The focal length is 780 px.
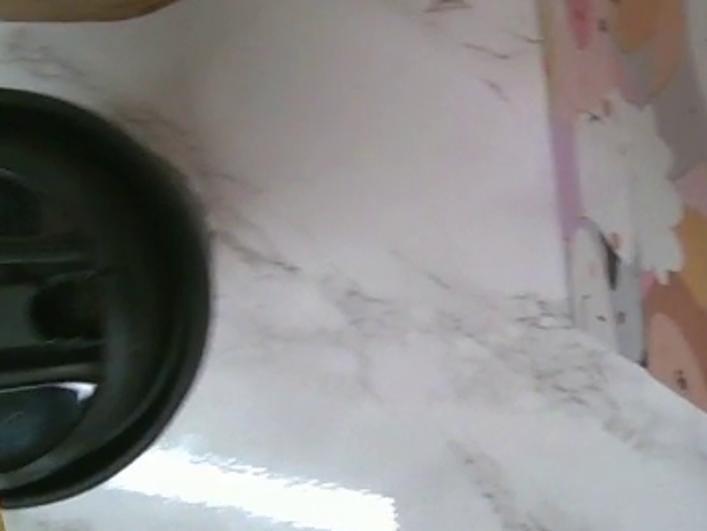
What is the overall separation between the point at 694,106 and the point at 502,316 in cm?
13.5

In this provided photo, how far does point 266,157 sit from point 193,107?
30mm

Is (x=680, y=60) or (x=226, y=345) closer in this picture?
(x=680, y=60)

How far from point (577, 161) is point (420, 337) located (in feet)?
0.273

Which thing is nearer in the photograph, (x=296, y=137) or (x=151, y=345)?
(x=151, y=345)

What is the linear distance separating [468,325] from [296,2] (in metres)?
0.128

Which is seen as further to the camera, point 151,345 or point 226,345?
point 226,345

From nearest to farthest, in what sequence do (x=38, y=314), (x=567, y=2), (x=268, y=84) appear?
(x=38, y=314)
(x=567, y=2)
(x=268, y=84)

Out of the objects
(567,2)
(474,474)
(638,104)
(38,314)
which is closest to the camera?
(38,314)

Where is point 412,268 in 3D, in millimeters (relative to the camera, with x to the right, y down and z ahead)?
(21, 1, 277)

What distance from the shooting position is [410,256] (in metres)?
0.277

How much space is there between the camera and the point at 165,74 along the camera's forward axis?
26.4 cm

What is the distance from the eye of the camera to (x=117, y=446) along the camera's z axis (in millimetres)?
164

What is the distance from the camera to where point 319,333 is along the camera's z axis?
0.918ft

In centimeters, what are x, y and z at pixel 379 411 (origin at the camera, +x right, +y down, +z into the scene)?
(0.9, 5.2, 28.5)

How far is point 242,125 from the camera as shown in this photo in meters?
0.267

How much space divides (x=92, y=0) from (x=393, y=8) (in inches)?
4.19

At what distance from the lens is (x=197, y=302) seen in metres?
0.164

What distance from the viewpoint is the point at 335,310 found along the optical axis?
0.279 m

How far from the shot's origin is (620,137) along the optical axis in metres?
0.204

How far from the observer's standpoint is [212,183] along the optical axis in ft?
0.886

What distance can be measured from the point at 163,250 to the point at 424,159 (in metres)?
0.134

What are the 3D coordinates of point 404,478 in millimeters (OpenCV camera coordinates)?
(19, 77, 289)
